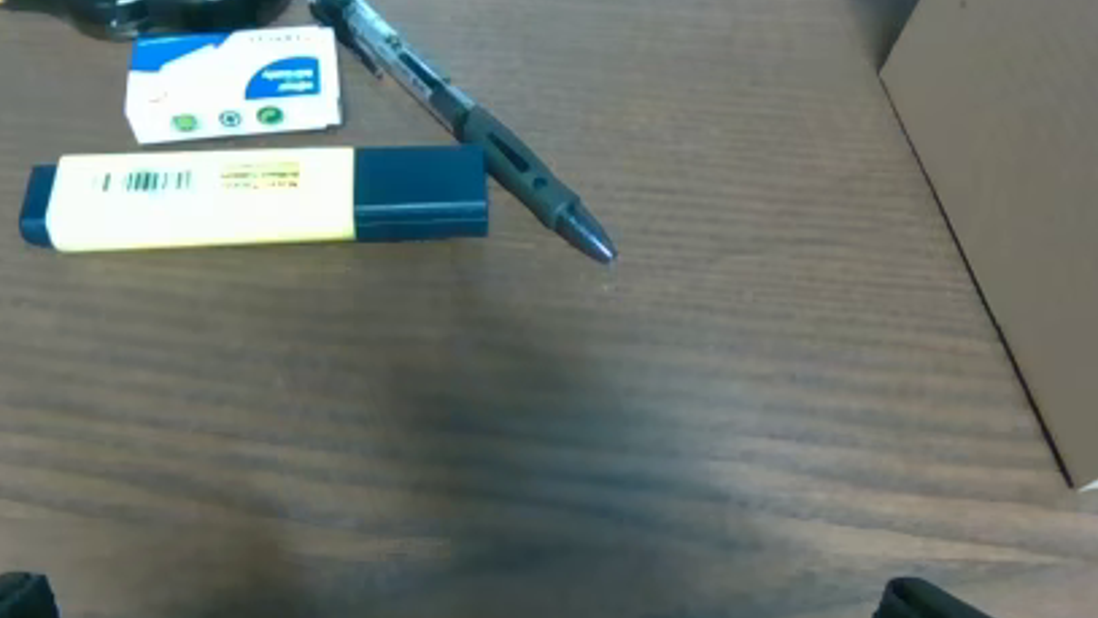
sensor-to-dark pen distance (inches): 10
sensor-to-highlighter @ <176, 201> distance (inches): 8
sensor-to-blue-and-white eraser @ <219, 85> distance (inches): 9
